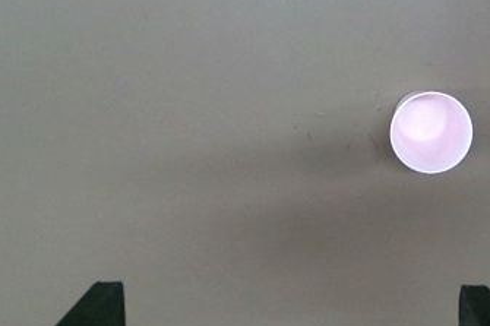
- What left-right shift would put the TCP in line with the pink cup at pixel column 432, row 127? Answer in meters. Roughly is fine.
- Something like 0.12 m to the right.
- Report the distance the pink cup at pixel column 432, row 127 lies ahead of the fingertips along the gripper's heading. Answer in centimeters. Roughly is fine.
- Roughly 43 cm ahead of the tips.
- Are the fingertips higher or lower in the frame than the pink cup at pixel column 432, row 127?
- In the frame, the fingertips appear lower than the pink cup at pixel column 432, row 127.
